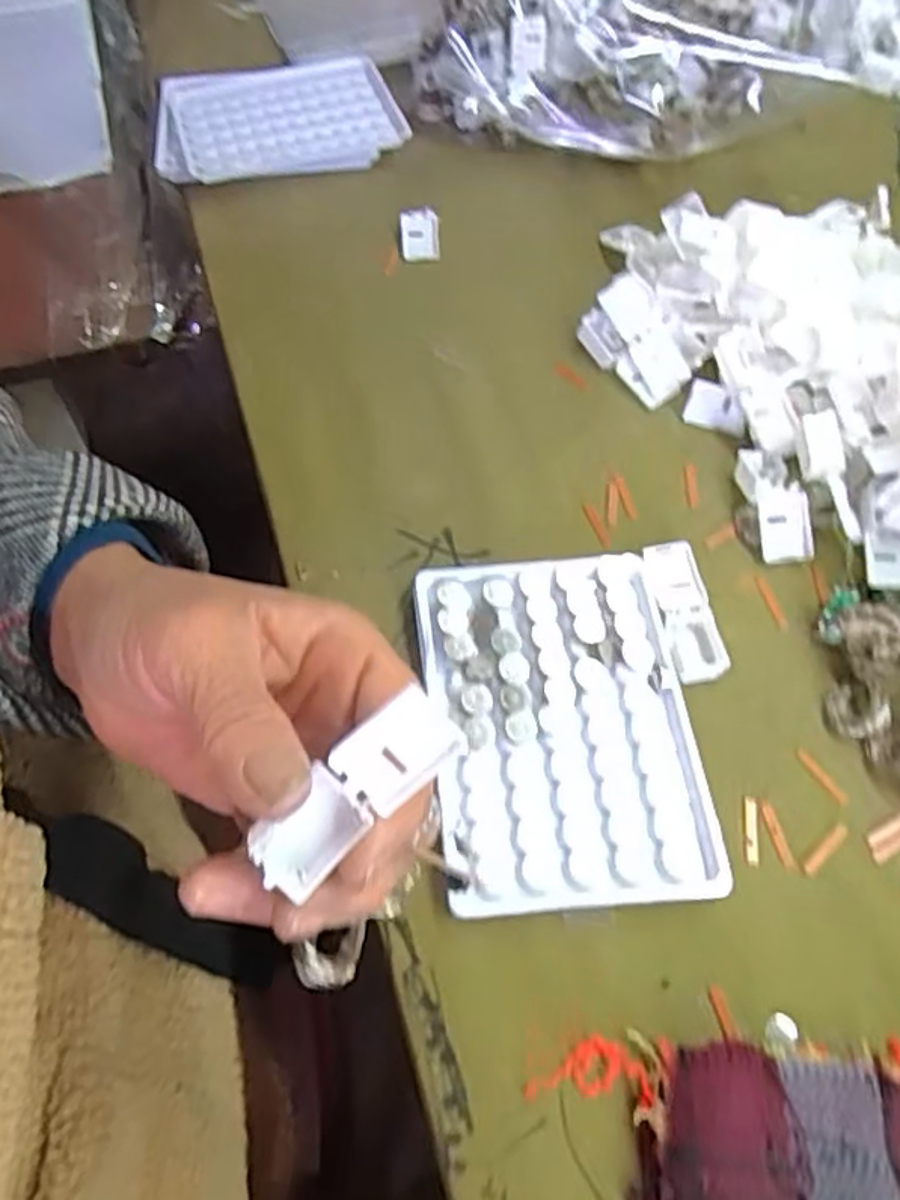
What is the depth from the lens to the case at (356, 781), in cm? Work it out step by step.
Opposite edges: (261, 882), (443, 711)
True size across the line of sight: about 5.8 cm
Size in the image = sqrt((443 - 261)^2 + (882 - 711)^2) = 250 px
Focal length: about 870 px
Distance from the camera = focal length * true size / size in the image = 870 * 5.8 / 250 = 20.2 cm
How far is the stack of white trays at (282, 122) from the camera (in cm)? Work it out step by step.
Opposite edges: (154, 138), (402, 112)
True size across the line of sight: about 15.2 cm
Size in the image = sqrt((402 - 154)^2 + (138 - 112)^2) = 249 px
Distance from the camera = focal length * true size / size in the image = 870 * 15.2 / 249 = 53.1 cm
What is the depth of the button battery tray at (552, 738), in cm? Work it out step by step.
Opposite edges: (550, 559), (592, 907)
True size across the line of sight: about 13.1 cm
Size in the image = sqrt((592 - 550)^2 + (907 - 559)^2) = 351 px
Distance from the camera = focal length * true size / size in the image = 870 * 13.1 / 351 = 32.5 cm
